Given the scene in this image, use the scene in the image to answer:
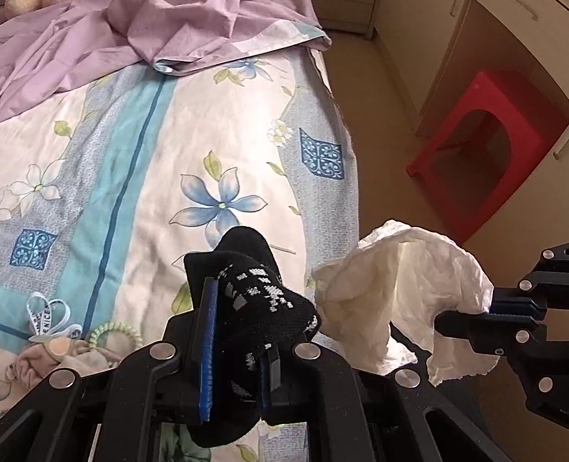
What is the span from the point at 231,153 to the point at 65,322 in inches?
13.54

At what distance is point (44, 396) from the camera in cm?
5.3

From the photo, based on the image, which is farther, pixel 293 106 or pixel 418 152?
pixel 418 152

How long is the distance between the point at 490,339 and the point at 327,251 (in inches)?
15.33

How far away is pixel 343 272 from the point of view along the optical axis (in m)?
0.172

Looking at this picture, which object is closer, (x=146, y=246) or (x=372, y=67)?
(x=146, y=246)

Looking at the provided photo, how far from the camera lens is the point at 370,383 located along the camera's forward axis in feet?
0.262

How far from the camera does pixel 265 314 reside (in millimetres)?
100

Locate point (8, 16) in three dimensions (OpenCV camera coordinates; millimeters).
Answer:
(-964, -773, 655)

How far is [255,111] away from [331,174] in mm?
178

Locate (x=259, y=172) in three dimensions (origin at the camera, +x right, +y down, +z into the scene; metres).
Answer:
(-0.037, -0.089, 0.491)

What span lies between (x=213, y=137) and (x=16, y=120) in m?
0.470

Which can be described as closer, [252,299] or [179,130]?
[252,299]

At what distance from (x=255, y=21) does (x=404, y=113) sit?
0.810 m

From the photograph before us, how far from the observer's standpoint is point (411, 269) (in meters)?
0.152

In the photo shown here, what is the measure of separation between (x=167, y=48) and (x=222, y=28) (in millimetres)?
131

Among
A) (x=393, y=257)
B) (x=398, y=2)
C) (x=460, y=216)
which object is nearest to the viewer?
(x=393, y=257)

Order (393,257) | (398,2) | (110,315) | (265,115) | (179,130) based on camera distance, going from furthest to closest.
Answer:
(398,2) > (265,115) > (179,130) > (110,315) > (393,257)

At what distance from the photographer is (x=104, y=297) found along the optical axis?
0.359 metres

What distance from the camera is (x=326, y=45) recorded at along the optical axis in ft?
2.569

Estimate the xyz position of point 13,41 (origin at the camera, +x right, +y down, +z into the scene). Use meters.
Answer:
(-0.800, -0.573, 0.600)

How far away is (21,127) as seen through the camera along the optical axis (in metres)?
0.490

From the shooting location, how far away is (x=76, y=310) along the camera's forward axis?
34.2cm
